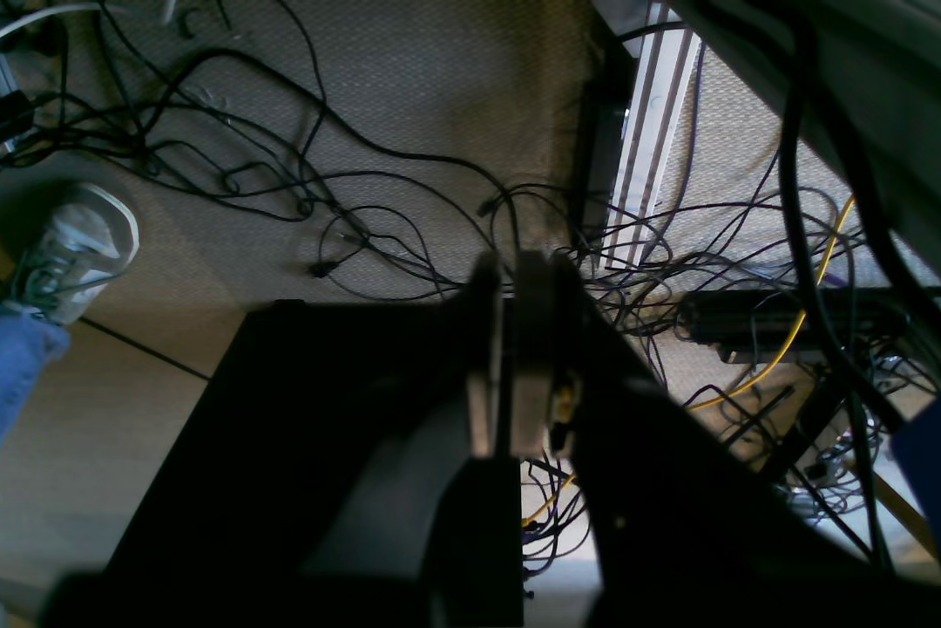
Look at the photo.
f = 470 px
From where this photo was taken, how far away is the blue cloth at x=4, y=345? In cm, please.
65.3
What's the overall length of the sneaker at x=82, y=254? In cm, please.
21.9
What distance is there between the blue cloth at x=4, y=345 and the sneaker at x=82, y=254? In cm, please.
16.2
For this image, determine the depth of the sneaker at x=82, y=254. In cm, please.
72.2
